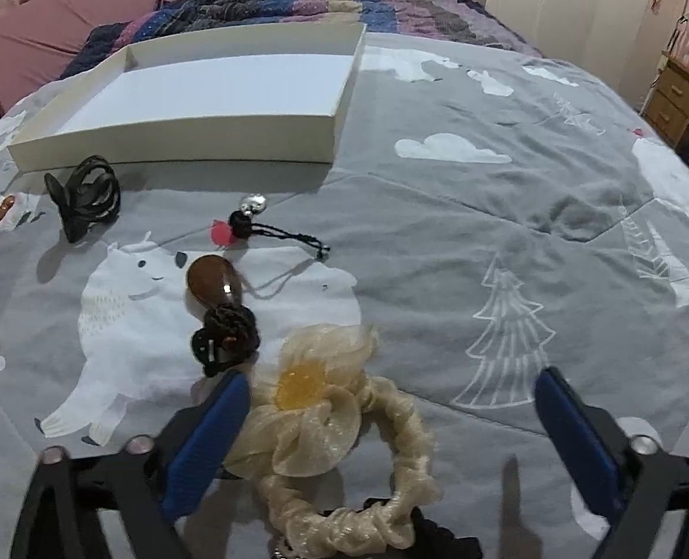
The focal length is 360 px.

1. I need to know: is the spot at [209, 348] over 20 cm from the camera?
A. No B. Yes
A.
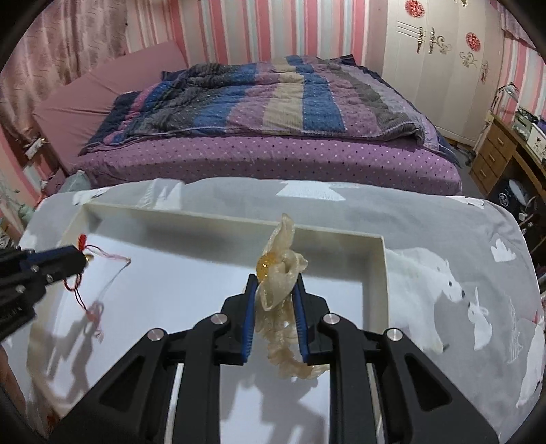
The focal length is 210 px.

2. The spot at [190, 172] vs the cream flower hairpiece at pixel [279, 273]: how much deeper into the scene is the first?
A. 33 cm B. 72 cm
B.
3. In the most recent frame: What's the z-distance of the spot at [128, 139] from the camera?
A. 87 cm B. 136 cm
A.
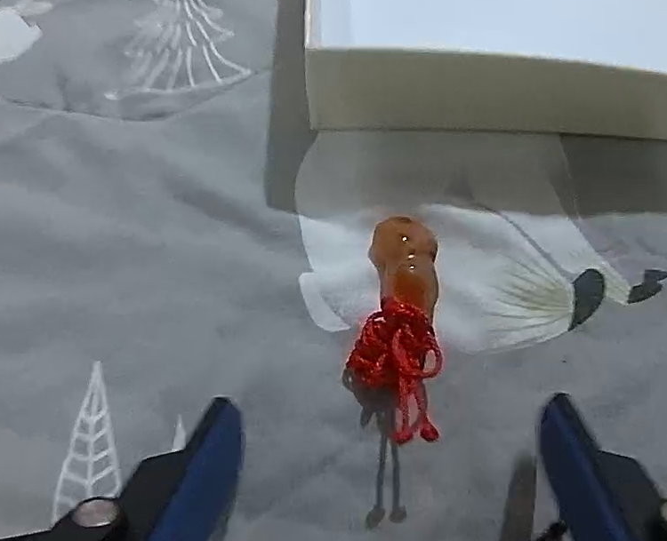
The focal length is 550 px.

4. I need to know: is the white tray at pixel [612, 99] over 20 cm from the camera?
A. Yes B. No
B.
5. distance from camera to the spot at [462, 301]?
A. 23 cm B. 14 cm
B.
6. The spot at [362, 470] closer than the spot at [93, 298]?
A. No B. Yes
B.
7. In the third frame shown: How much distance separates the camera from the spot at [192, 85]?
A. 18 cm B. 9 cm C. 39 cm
A.
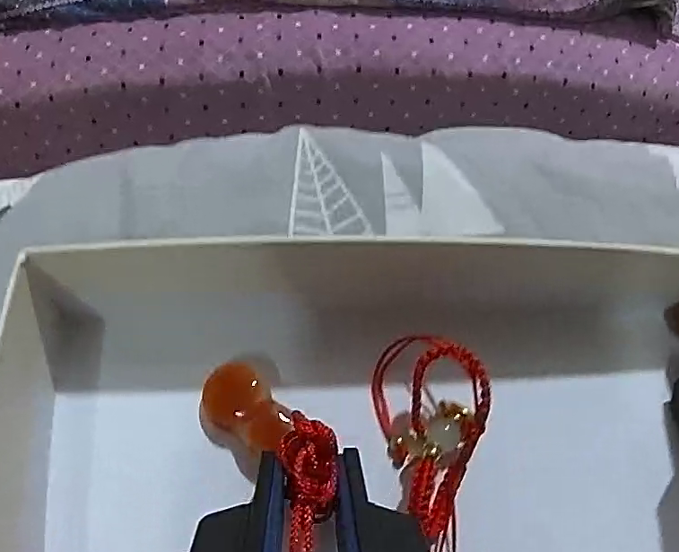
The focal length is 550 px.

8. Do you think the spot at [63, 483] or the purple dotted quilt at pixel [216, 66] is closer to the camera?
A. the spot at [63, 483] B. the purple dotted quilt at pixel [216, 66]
A.
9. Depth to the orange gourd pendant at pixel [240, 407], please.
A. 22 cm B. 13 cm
B.
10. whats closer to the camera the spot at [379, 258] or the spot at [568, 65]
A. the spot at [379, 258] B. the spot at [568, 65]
A.
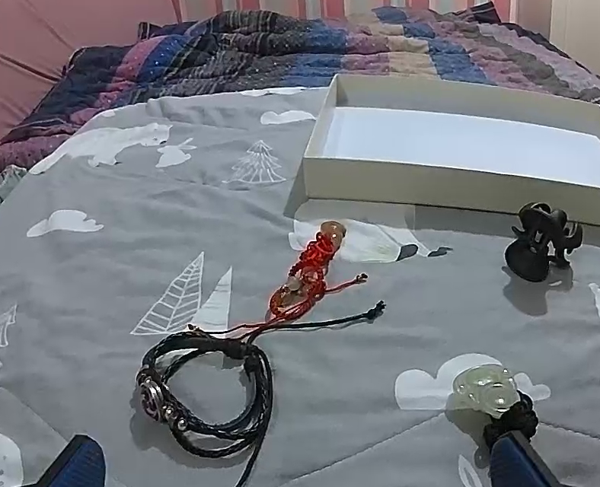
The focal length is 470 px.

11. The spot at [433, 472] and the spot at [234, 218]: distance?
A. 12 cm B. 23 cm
B.
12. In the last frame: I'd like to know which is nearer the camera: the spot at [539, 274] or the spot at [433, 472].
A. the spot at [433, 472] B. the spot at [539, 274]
A.
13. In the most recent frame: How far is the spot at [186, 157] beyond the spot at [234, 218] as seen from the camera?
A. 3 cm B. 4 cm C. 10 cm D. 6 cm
C.
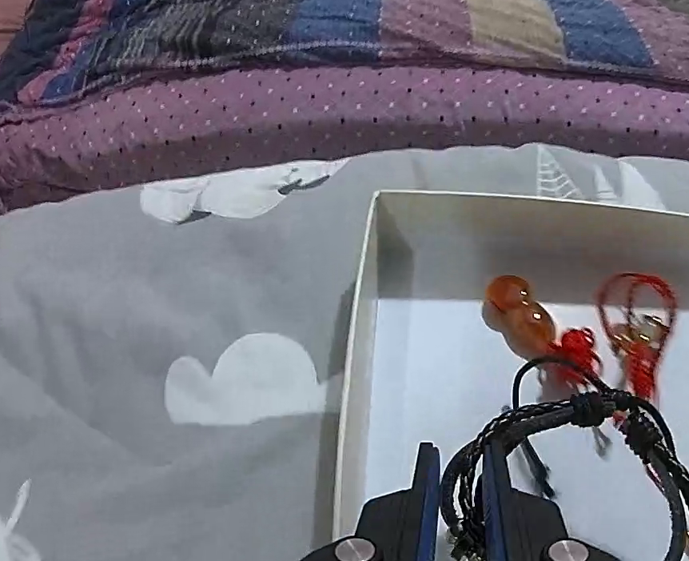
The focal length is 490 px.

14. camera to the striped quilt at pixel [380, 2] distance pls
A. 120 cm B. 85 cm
B.
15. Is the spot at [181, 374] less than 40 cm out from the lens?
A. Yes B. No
A.
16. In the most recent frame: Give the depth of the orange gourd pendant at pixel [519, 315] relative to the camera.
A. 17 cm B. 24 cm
A.
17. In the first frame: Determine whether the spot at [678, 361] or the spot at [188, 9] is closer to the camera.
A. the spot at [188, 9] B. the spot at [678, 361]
B.
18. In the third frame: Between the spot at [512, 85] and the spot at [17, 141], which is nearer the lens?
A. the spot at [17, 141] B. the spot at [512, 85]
B.
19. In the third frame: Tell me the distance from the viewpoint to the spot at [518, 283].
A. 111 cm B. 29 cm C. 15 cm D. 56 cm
C.
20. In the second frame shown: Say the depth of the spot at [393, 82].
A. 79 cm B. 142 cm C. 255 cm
B.
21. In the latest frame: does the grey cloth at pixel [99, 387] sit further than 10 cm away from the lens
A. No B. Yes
B.
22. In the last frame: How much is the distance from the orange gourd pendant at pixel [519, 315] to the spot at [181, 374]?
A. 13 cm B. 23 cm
A.
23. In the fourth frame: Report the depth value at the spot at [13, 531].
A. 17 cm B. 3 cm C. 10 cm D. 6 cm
C.
